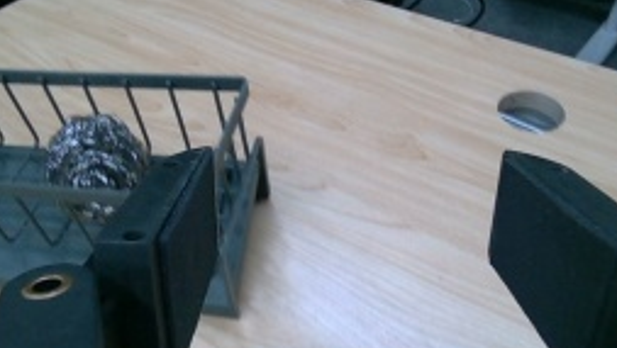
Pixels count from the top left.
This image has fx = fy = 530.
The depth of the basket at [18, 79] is 318 mm.
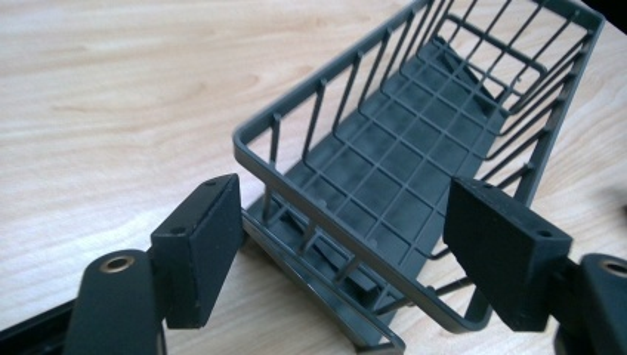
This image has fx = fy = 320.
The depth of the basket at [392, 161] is 216 mm.
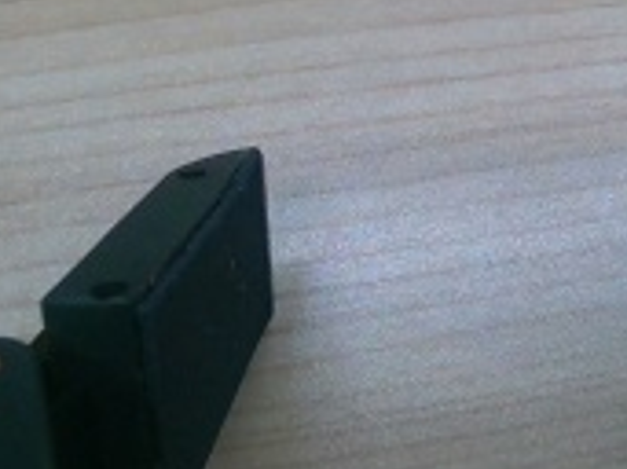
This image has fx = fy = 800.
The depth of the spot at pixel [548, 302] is 107 mm.
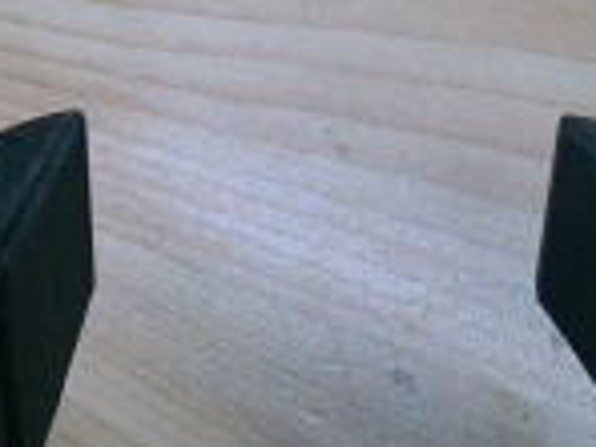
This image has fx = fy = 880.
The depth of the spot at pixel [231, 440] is 128 mm.
